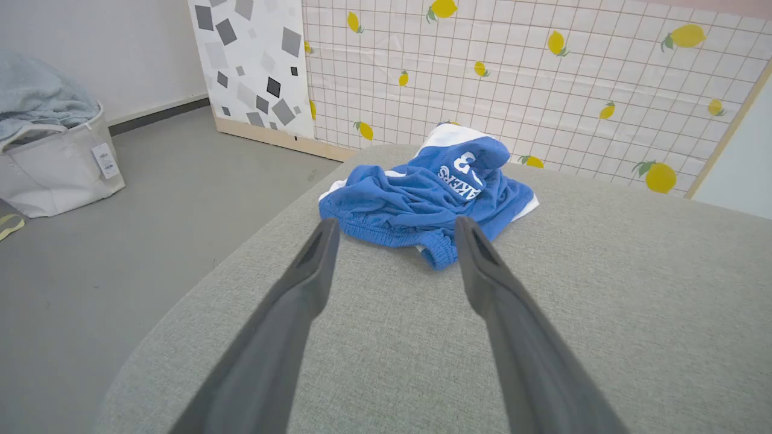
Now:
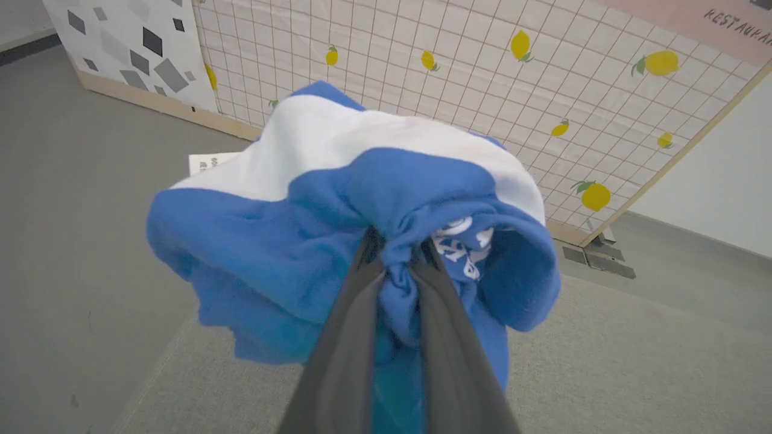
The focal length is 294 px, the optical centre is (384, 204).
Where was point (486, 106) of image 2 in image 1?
[534, 100]
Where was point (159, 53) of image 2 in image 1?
[277, 95]
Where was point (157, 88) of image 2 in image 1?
[271, 124]
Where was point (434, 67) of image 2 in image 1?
[485, 73]
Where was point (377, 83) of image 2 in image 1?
[439, 94]
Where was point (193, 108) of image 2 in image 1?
[295, 137]
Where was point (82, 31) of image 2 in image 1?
[225, 86]
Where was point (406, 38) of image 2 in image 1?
[461, 54]
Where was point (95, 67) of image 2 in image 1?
[229, 113]
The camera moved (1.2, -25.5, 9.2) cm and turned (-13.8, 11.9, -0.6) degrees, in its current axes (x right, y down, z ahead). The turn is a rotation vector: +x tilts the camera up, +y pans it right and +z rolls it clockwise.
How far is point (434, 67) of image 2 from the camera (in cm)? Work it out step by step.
Same point in image 1: (485, 73)
Lens distortion: small
Corrected for the turn = (485, 73) rotated by (13.8, -11.9, 0.6) degrees = (432, -13)
Shift in y = -13 - 67 = -80 px
Pixels from centre = -13 - 204 = -217 px
Depth = (focal length * move down - pixels from centre * move ahead) / shift = (294 * (-25.5) - (-217) * 9.2) / (-80) = (-7497 - (-1996.4)) / (-80) = -5500.6 / (-80) = 68.8 cm
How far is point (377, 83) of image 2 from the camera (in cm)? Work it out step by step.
Same point in image 1: (439, 94)
Lens distortion: small
Corrected for the turn = (439, 94) rotated by (13.8, -11.9, 0.6) degrees = (382, 7)
Shift in y = 7 - 83 = -76 px
Pixels from centre = 7 - 204 = -197 px
Depth = (focal length * move down - pixels from centre * move ahead) / shift = (294 * (-25.5) - (-197) * 9.2) / (-76) = (-7497 - (-1812.4)) / (-76) = -5684.6 / (-76) = 74.8 cm
